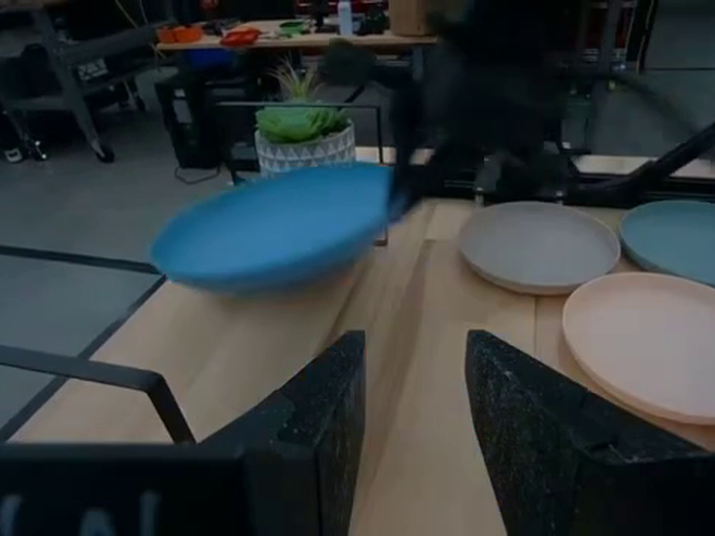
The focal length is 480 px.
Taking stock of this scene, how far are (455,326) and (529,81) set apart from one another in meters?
0.263

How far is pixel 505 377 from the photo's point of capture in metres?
0.080

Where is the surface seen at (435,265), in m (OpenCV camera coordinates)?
(0.094, -0.003, 0.576)

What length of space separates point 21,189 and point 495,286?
3.591 metres

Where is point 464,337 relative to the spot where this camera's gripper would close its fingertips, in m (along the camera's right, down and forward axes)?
(0.090, 0.048, 0.362)

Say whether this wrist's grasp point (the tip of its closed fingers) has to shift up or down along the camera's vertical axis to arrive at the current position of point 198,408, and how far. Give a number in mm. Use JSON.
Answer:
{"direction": "down", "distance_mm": 83}

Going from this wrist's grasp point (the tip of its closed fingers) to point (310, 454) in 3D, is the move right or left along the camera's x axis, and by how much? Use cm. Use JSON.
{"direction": "left", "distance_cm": 2.1}

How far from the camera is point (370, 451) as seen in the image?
37.2cm

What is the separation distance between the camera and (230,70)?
3087 millimetres

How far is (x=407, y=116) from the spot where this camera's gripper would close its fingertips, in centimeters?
24.1

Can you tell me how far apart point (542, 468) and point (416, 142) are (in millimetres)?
282

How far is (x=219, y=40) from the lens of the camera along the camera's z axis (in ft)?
9.624

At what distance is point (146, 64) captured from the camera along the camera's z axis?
12.358 feet

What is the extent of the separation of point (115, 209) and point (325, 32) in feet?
5.338

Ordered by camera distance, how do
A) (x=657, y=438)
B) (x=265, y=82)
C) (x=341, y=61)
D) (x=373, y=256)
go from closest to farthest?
1. (x=657, y=438)
2. (x=341, y=61)
3. (x=373, y=256)
4. (x=265, y=82)

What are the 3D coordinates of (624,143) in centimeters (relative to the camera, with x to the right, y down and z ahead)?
(171.2, -79.6, 299.6)

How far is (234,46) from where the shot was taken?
9.454 feet

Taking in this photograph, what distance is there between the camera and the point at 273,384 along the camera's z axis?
0.375 m

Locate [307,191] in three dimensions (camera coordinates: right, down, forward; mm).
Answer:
(-61, -94, 598)

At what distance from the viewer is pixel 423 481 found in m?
0.347

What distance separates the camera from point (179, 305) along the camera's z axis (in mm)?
480

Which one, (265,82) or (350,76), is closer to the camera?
(350,76)

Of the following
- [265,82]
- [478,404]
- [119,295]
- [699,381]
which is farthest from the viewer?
[265,82]

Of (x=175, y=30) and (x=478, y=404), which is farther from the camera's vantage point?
(x=175, y=30)

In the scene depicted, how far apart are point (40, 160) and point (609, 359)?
164.76 inches

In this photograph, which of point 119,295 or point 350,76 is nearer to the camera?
point 350,76

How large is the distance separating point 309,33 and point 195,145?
3.330ft
